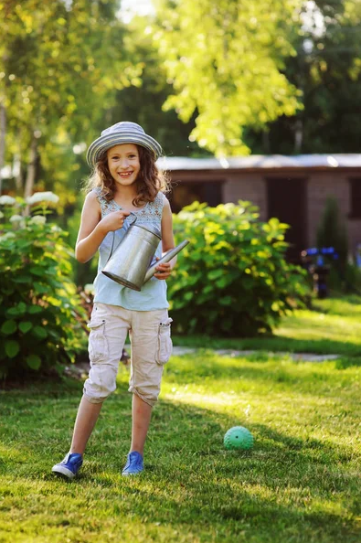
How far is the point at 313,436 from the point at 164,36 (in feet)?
52.2

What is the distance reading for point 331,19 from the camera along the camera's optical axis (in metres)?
31.2

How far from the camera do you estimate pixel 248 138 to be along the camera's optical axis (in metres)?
32.0

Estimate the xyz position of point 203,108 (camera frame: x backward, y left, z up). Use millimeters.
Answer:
(-20590, -563, 4021)

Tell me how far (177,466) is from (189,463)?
10cm

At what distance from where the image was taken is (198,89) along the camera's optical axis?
19293mm

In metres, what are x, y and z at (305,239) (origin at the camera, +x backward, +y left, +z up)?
(-18.39, -2.76, 0.71)

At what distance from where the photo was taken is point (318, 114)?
32062 millimetres

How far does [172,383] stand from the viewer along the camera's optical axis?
243 inches

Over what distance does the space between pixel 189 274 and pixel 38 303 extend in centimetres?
305

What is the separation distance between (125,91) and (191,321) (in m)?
24.1

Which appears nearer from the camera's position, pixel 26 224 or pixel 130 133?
pixel 130 133

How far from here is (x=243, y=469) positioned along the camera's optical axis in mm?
3658

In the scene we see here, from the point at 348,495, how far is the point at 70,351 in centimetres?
332

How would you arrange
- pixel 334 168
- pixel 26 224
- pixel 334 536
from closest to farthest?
pixel 334 536, pixel 26 224, pixel 334 168

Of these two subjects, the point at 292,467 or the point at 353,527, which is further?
the point at 292,467

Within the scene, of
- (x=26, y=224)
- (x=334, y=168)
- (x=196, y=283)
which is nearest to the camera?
(x=26, y=224)

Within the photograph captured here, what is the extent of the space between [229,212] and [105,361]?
18.3 feet

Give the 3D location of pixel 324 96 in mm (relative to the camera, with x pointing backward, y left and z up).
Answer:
(-30796, -5323, 6452)

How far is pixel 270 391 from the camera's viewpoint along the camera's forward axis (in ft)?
18.7

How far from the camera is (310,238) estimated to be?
18.2 meters

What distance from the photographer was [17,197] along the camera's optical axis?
595 centimetres

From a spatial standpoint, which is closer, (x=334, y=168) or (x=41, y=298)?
(x=41, y=298)
